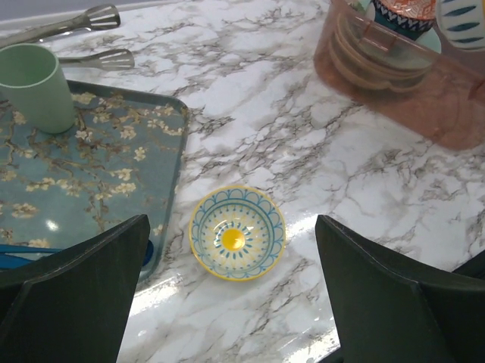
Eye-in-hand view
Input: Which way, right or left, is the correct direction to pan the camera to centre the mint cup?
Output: Left.
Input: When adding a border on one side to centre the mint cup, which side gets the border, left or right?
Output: Left.
